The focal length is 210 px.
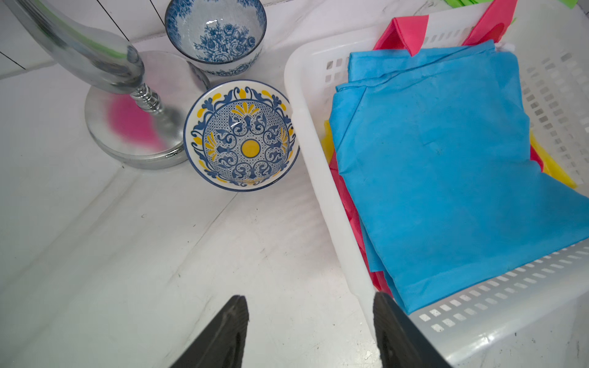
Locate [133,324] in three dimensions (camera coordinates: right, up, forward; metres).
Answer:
(-0.175, -0.137, 0.214)

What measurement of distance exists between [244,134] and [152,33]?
20.5cm

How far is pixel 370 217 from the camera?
187mm

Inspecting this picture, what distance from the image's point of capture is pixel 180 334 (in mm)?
217

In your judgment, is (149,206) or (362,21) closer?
(149,206)

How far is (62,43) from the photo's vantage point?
15.7 centimetres

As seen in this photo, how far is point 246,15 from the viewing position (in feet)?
0.90

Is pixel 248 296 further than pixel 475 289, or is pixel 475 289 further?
pixel 248 296

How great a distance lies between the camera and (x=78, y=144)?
25.1 centimetres

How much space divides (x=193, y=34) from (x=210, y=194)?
20.2 centimetres

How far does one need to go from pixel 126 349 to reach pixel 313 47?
0.34m

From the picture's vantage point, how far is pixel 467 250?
0.18m

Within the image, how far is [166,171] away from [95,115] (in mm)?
96

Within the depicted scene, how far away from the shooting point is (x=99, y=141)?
0.23 meters

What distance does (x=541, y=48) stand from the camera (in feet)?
0.77

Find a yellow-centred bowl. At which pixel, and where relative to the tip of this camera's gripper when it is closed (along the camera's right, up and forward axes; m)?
(243, 137), offset (-0.075, 0.106, 0.168)

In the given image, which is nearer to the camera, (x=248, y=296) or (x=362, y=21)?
(x=248, y=296)

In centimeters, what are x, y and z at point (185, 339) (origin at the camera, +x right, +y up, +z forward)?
(-12.3, -15.3, 21.6)

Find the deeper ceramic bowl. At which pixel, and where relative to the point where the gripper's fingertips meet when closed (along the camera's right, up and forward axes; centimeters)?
(217, 34), offset (-11.8, 24.5, 19.0)
